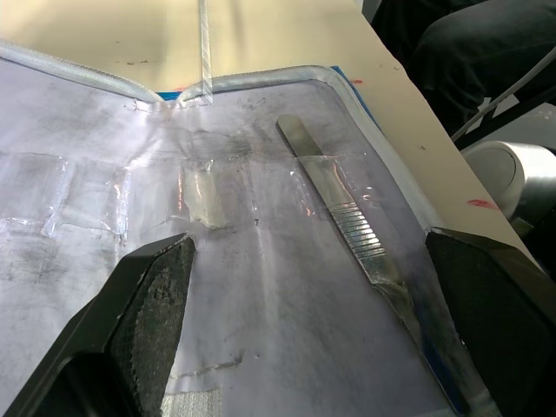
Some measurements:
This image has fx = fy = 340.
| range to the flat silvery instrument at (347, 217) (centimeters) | 11.0 |
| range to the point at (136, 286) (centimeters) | 6.4 |
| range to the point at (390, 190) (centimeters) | 11.8 |
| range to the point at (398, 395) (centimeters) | 7.6 |
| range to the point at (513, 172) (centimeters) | 27.8 |
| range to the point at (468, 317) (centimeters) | 7.8 |
